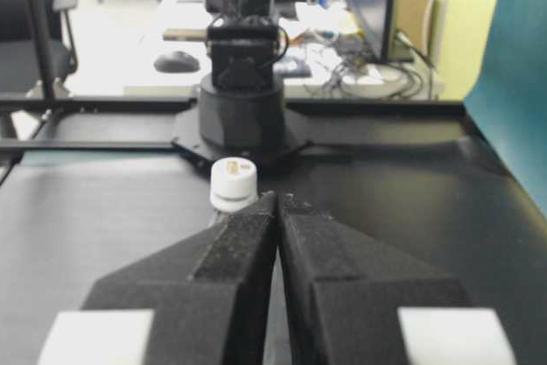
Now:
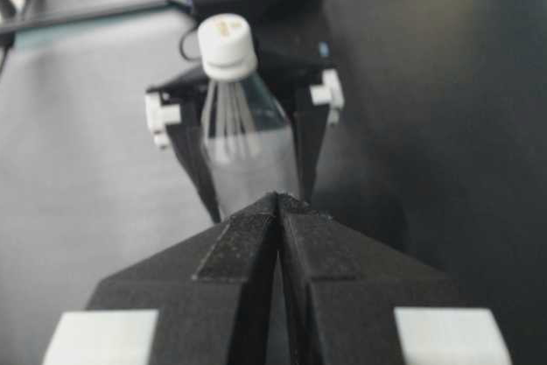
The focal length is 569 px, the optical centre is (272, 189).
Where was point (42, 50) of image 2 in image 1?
[46, 170]
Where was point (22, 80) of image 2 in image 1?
[21, 193]
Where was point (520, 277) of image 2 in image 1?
out of view
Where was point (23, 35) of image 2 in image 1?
[30, 154]
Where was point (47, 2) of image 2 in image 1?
[60, 130]
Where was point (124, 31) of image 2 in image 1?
[127, 165]
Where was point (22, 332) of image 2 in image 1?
out of view
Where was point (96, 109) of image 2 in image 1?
[87, 228]
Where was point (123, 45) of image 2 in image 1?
[124, 176]
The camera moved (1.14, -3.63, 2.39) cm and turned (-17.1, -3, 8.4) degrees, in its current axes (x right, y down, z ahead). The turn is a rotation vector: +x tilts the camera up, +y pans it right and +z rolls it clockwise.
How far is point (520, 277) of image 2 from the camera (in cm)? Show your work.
In image 1: out of view, so can't triangulate
Depth by eye ≈ 43.0 cm
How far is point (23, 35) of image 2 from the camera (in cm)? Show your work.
In image 1: (30, 154)
Lens distortion: small
With the camera's turn undone = (30, 154) rotated by (17.1, 3, -8.4) degrees = (37, 14)
Parallax in y = 14 - 35 = -21 px
Pixels from centre = 14 - 189 = -175 px
Depth = (focal length × move down - pixels from centre × move ahead) / parallax = (569 × (-3.63) - (-175) × 2.39) / (-21) = (-2065.47 - (-418.25)) / (-21) = -1647.22 / (-21) = 78.4 cm
